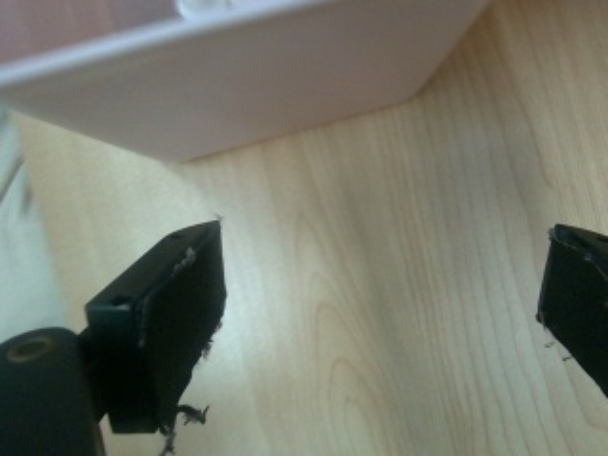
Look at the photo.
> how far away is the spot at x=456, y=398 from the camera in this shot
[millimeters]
206 mm from the camera.
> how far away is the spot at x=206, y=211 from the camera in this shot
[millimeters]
212 mm from the camera.
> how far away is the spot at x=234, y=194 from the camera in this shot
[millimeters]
212 mm from the camera.
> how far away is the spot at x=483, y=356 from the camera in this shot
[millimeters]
205 mm from the camera.
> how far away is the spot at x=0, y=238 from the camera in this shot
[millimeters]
253 mm from the camera.
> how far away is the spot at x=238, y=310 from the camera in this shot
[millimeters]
211 mm from the camera.
